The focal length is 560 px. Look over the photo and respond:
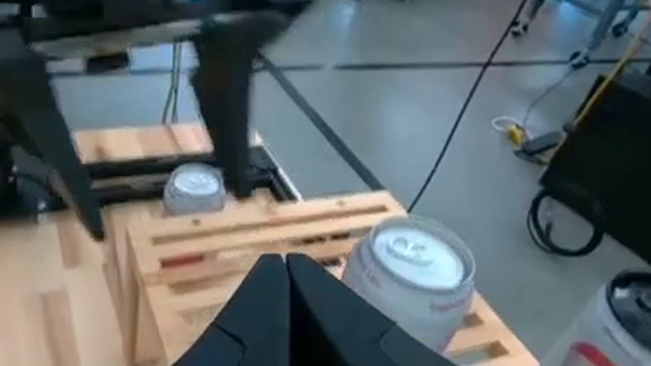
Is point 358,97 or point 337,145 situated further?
point 358,97

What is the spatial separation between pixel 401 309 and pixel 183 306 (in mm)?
162

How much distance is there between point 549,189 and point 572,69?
6.829 feet

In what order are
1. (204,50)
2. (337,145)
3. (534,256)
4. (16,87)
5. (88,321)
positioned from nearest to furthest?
(16,87) < (204,50) < (88,321) < (534,256) < (337,145)

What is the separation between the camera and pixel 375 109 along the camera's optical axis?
3107 millimetres

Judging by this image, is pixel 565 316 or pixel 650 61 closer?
pixel 565 316

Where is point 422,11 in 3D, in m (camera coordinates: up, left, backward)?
(1.447, -0.786, -4.847)

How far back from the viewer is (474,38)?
4.502 metres

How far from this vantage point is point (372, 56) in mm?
3755

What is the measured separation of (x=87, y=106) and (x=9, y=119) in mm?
2513

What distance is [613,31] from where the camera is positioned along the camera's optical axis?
187.12 inches

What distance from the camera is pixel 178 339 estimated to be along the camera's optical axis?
0.361m

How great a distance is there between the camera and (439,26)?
457.8 cm

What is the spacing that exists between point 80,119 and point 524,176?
2.129 m

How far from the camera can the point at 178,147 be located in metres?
0.834

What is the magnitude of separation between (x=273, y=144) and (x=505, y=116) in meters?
1.552

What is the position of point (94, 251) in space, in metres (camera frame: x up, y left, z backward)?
(-0.081, 0.274, -0.623)

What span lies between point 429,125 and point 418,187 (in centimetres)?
63.6

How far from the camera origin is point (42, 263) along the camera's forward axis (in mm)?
588

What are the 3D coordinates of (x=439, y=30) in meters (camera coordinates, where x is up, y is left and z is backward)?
(1.187, -0.858, -4.495)

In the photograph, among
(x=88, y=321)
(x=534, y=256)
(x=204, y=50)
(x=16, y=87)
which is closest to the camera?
(x=16, y=87)

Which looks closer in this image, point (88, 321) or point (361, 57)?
point (88, 321)

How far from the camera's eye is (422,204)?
2.471m
